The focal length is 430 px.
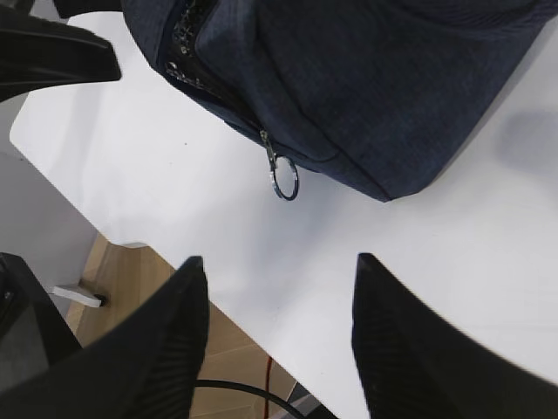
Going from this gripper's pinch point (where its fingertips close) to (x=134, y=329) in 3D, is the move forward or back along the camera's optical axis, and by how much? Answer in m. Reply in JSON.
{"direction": "back", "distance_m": 0.040}

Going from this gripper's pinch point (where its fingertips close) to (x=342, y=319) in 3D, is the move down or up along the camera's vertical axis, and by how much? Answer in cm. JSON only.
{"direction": "down", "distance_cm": 5.9}

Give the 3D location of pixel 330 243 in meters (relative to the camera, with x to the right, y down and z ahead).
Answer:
(0.036, 0.037, 0.312)

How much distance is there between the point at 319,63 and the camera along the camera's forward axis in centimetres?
19.3

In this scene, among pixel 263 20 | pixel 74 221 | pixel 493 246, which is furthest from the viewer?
pixel 74 221

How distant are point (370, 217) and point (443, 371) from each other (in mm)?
236

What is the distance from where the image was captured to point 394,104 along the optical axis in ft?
0.720

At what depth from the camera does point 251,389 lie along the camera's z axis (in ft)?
1.306

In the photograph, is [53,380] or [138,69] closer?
[53,380]

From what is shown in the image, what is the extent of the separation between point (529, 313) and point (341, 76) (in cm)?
15.9

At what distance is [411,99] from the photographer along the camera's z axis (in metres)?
0.221

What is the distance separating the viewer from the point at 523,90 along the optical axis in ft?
0.877

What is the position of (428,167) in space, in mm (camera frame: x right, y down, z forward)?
(89, -16, 260)

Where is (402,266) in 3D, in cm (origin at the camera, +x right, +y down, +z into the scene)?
(7.8, 4.7, 27.6)

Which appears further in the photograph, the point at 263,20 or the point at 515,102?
the point at 515,102

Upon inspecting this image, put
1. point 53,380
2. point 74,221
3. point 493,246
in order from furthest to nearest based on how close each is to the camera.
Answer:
point 74,221, point 493,246, point 53,380

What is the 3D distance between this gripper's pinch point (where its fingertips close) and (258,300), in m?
0.221

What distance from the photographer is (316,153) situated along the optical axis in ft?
0.743

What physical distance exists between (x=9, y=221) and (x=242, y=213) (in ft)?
4.988

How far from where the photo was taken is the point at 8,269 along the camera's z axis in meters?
0.488

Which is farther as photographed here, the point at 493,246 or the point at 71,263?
the point at 71,263

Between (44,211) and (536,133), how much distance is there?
1.760m

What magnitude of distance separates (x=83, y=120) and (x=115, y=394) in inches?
23.96

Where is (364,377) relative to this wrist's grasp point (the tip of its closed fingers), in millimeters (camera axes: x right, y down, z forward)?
(22, 20, -15)

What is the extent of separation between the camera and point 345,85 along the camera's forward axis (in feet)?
0.666

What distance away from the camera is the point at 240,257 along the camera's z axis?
358mm

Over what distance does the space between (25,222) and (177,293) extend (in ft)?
5.836
